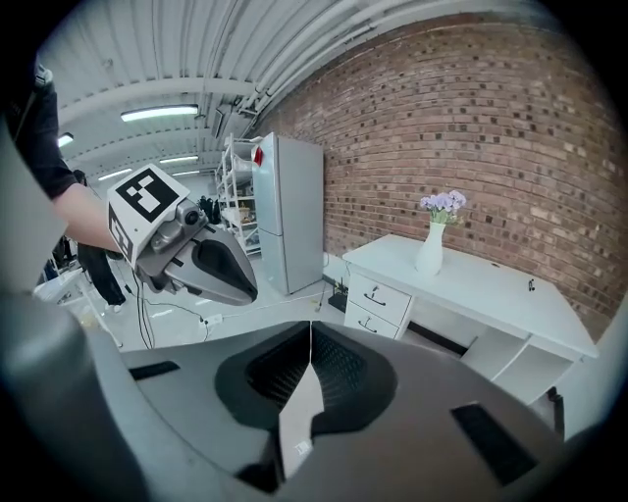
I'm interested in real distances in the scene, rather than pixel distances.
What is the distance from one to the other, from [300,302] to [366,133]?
1.672m

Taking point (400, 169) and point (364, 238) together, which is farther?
point (364, 238)

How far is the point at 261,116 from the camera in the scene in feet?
7.143

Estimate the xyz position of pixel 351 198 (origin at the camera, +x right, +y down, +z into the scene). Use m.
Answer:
(0.369, -0.476, 1.310)

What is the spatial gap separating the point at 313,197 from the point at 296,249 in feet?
1.773

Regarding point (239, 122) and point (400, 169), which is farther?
point (239, 122)

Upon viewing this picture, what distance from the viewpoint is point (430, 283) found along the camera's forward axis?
18.09 inches

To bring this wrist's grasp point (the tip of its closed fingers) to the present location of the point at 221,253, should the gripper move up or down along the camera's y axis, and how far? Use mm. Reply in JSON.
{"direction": "up", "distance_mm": 48}

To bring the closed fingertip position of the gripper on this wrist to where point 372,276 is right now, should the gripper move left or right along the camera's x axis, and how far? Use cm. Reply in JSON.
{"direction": "right", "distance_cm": 29.0}

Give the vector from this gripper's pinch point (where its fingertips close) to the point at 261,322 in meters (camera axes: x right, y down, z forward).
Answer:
(-0.441, 0.591, 1.103)

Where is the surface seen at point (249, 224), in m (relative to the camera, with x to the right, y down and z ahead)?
(-1.018, -0.424, 2.312)

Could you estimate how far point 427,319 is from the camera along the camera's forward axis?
0.911m

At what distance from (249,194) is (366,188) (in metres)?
2.366

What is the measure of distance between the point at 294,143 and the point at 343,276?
4.574 ft

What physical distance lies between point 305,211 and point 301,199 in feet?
0.397

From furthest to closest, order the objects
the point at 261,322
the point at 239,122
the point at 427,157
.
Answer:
the point at 239,122 → the point at 261,322 → the point at 427,157

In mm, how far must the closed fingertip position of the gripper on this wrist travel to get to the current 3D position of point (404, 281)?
525

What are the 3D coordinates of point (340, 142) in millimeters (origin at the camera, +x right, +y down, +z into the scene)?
(275, -1015, 1214)

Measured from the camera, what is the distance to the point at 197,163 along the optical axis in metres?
4.791

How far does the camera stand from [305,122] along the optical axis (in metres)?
1.456

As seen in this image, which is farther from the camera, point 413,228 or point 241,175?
point 241,175

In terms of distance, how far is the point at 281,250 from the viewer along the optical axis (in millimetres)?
1358

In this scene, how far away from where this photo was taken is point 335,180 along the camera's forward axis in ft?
4.595

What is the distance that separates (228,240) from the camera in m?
0.186

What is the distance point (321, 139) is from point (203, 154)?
552.5 cm

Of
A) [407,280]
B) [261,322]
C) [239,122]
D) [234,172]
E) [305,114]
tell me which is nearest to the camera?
[407,280]

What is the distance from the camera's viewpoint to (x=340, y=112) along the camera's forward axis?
3.607 ft
